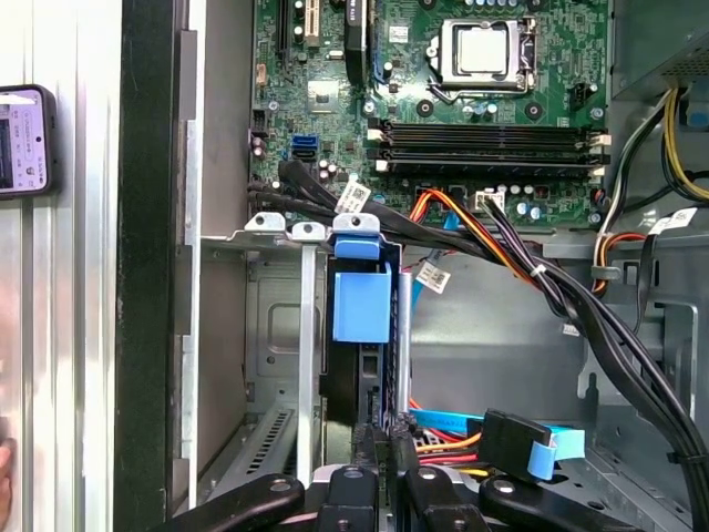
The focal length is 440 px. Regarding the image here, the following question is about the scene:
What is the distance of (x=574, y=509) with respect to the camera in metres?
0.099

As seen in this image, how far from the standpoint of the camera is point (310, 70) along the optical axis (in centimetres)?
30.4

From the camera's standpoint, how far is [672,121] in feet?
0.913

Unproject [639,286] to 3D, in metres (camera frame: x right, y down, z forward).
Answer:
(0.157, 0.009, 0.238)

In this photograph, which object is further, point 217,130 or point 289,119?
point 289,119

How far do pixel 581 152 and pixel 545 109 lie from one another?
0.128 feet

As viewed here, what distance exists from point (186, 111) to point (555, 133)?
0.802ft

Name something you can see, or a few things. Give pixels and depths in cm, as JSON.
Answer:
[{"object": "metal drive cage", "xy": [277, 331], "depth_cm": 32.0}, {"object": "blue-bracketed silver disk", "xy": [361, 305], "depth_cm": 16.4}]

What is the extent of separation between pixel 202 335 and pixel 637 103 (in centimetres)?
33.0

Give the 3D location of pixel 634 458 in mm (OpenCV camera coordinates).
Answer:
(172, 115, 267)

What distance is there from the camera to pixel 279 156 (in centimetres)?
30.4

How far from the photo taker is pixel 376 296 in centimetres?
16.4

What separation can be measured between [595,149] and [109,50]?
358 millimetres

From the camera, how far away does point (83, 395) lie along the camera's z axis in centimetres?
32.7

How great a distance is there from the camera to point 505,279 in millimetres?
321

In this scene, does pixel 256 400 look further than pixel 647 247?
Yes

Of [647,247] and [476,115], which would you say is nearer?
[647,247]

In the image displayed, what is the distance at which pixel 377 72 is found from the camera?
0.953 feet
